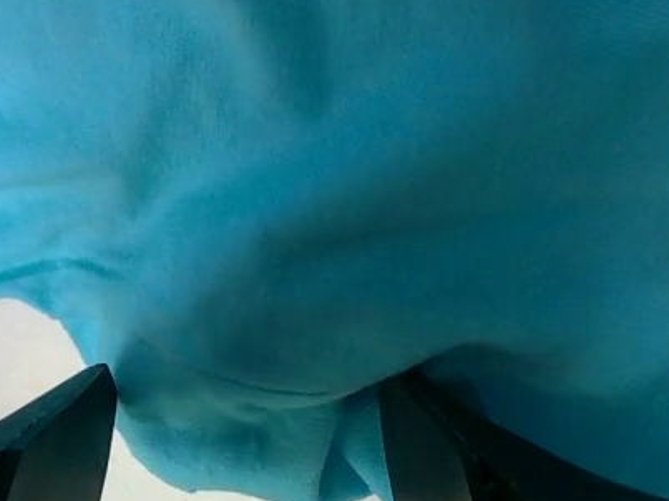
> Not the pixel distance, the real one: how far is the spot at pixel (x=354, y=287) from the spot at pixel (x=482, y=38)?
2.0 inches
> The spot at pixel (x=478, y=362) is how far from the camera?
5.0 inches
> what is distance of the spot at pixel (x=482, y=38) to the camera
3.4 inches
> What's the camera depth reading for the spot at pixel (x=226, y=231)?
4.8 inches
